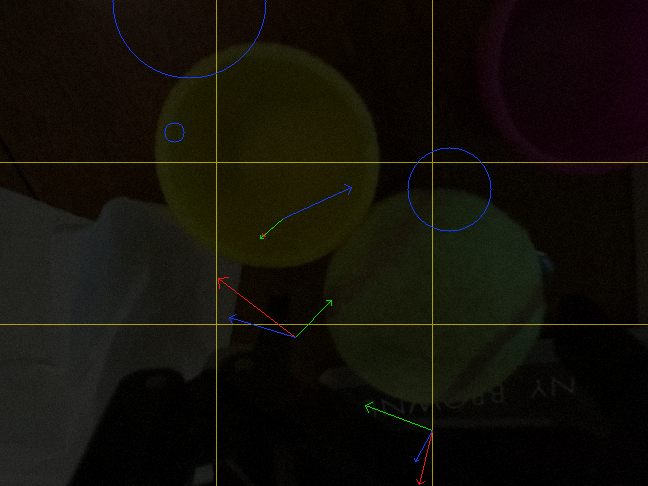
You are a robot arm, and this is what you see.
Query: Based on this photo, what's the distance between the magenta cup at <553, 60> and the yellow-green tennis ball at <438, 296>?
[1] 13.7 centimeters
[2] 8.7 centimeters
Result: [2] 8.7 centimeters
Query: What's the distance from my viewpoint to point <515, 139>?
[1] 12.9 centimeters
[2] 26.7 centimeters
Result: [1] 12.9 centimeters
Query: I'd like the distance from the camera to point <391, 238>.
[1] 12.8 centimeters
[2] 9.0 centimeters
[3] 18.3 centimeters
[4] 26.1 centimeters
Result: [1] 12.8 centimeters
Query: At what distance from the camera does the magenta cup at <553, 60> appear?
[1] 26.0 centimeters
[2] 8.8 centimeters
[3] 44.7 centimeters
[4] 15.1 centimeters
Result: [4] 15.1 centimeters
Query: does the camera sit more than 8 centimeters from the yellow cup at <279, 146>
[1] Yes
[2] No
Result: [1] Yes
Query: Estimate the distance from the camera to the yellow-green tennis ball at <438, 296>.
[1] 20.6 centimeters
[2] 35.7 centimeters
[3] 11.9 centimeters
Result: [3] 11.9 centimeters
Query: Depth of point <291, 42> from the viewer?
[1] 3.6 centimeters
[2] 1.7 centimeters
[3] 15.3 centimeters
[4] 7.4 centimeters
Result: [3] 15.3 centimeters
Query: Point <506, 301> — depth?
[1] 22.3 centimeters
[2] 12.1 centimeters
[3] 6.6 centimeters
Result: [2] 12.1 centimeters
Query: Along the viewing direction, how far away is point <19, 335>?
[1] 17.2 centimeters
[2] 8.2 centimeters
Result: [1] 17.2 centimeters
